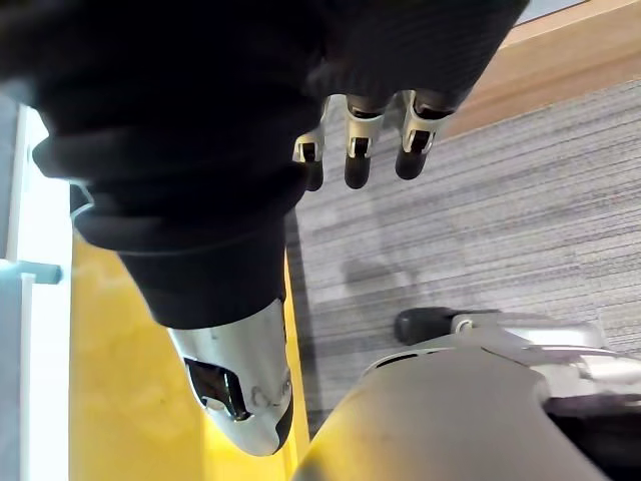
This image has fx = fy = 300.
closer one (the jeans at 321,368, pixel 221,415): not found
